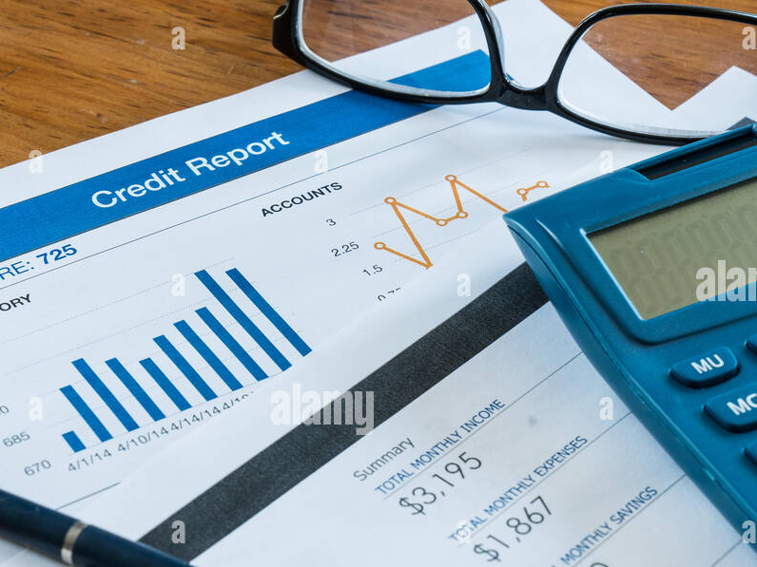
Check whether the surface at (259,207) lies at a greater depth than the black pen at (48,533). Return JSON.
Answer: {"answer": true}
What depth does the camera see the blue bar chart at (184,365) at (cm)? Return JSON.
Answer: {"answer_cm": 40.5}
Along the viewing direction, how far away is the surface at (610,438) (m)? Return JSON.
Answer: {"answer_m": 0.388}
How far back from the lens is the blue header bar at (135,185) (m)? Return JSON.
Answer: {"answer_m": 0.449}
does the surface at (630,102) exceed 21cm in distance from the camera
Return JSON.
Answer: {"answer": true}
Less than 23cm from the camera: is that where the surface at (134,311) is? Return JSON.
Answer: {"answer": false}
